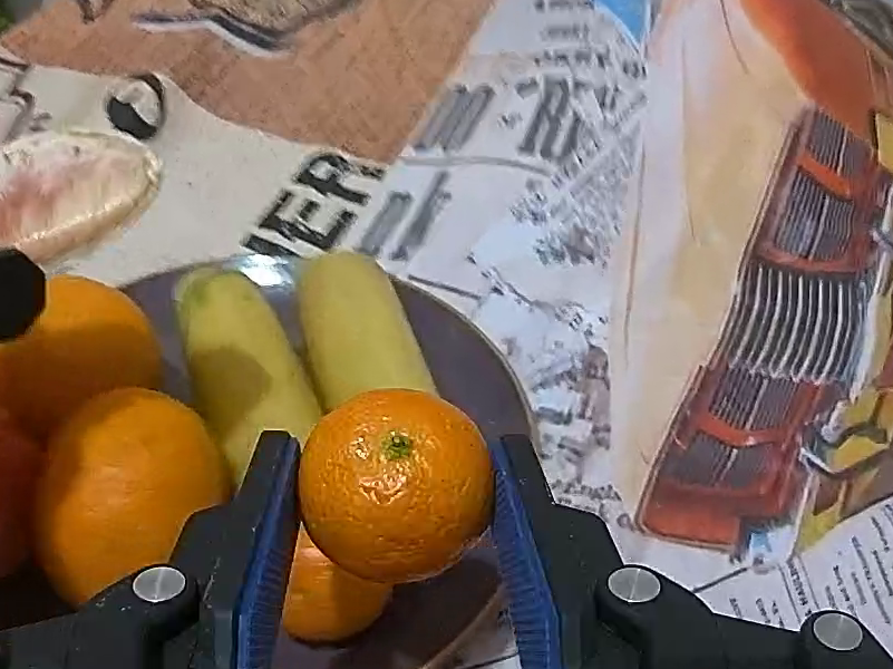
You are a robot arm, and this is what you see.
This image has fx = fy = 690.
If the robot shifts sideways to the camera's left, does it go away from or toward the newspaper-print cloth seen at x=671, y=181? away from
Which border of the image, left or right, is nearer to the newspaper-print cloth seen at x=671, y=181? right
